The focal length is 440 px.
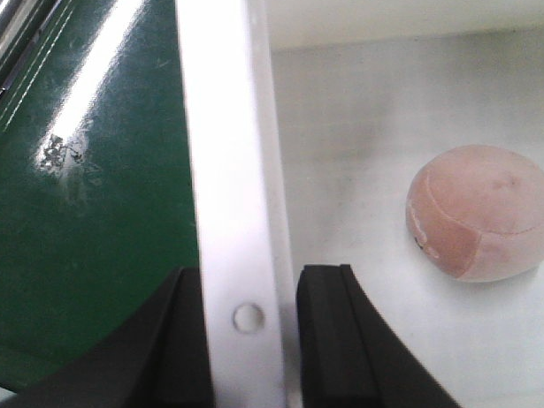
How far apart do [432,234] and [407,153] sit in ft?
0.25

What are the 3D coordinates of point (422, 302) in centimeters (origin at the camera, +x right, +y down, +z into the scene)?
(9.6, 6.3, 28.8)

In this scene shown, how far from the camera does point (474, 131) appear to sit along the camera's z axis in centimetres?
30.7

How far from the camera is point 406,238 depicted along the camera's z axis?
11.50 inches

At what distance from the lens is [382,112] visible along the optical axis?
0.31m

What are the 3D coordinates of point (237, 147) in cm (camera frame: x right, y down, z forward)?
(-0.7, -1.1, 8.8)

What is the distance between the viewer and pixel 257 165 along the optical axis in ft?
0.29

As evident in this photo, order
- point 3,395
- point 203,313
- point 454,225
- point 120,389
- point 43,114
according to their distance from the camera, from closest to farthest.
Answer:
1. point 120,389
2. point 203,313
3. point 454,225
4. point 3,395
5. point 43,114

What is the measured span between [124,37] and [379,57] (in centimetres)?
18.6

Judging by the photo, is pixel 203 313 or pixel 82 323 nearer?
pixel 203 313

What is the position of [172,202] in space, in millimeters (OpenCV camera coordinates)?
(-72, -1, 312)

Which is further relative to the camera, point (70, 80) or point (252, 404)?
point (70, 80)

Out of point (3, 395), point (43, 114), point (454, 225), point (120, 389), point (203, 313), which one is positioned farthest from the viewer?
point (43, 114)

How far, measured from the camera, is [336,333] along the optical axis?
0.08m

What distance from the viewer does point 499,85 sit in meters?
0.31

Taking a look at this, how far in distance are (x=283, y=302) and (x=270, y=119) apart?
0.134ft

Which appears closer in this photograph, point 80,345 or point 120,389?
point 120,389

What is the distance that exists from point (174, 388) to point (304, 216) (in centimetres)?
22.4

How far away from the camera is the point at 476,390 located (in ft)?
0.94

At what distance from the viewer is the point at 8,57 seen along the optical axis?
31.4 centimetres

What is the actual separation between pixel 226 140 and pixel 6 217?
285mm

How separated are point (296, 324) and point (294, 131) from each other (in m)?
0.22

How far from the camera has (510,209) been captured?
0.22m
